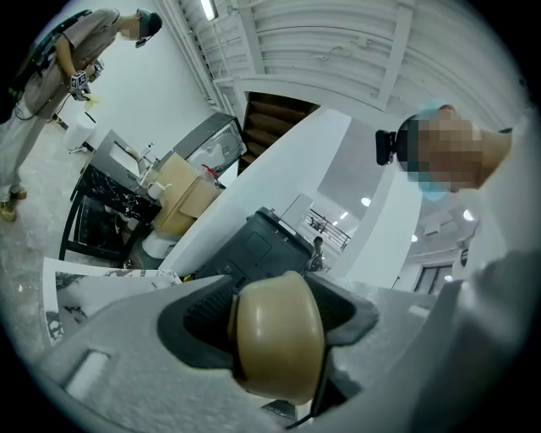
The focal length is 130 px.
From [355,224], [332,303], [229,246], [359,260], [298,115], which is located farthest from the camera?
[355,224]

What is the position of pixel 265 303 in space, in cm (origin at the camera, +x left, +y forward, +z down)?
(0.4, 8.6, 6.8)

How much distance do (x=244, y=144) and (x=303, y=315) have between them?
201.6cm

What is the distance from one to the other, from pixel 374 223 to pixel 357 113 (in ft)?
4.20

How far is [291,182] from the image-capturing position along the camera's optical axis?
5.195ft

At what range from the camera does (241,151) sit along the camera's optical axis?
1746 millimetres

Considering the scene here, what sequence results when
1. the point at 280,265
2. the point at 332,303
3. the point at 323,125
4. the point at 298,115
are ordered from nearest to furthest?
the point at 332,303
the point at 280,265
the point at 323,125
the point at 298,115

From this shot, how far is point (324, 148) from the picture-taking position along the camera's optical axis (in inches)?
73.16

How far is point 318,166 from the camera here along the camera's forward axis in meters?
2.23

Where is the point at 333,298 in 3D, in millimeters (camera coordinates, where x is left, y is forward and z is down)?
(-43, 73, 57)

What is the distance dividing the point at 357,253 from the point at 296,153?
1100 mm

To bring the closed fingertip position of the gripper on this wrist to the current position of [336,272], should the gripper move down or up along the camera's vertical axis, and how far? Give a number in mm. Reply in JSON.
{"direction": "down", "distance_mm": 203}

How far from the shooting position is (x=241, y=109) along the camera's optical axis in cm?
205.4

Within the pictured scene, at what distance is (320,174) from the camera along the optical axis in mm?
2820

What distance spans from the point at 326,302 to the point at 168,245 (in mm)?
1397

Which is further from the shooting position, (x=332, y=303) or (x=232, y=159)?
(x=232, y=159)

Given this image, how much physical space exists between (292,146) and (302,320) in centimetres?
124.0

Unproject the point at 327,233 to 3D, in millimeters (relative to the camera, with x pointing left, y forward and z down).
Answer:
(-2238, 4705, 742)

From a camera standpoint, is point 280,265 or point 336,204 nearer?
point 280,265

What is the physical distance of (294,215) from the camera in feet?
7.31

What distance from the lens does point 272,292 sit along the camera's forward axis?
94mm

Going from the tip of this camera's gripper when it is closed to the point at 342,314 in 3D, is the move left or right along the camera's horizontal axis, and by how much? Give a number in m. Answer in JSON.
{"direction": "right", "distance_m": 0.039}

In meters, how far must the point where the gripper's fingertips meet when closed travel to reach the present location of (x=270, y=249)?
0.72

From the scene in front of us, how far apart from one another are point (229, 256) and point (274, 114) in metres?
2.13

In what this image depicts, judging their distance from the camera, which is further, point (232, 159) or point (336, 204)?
point (336, 204)

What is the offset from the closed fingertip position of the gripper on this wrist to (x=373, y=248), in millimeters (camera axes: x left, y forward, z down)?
(-404, 311, 80)

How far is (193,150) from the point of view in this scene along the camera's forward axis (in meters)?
1.22
